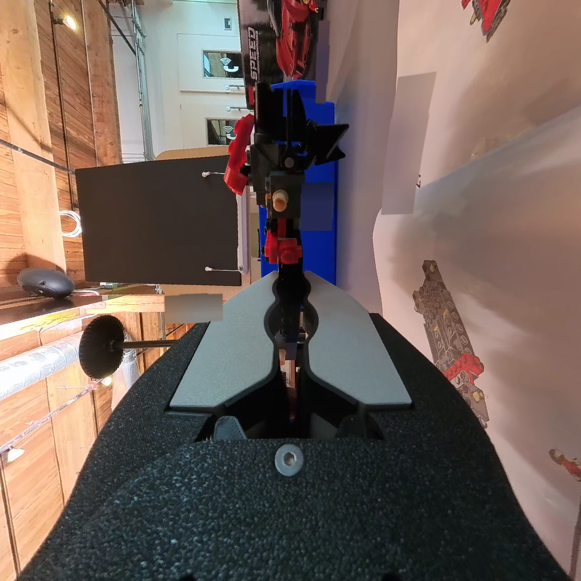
Question: Which is farther out, point (253, 274) or point (267, 146)?
Answer: point (253, 274)

Question: Which is farther out, point (142, 300) or point (445, 343)?
Answer: point (142, 300)

Question: Which is farther out, point (534, 225) or point (198, 250)?
Answer: point (198, 250)

Question: Please tell me the depth of point (305, 255) as seen from the camera.
Answer: 330 mm

Question: Estimate, in the real 3D scene, the distance from point (253, 274) to point (534, 225).
Answer: 679 mm

Question: If you stretched a string from point (445, 343) straight to point (198, 250), how long would it be?
Answer: 553 mm

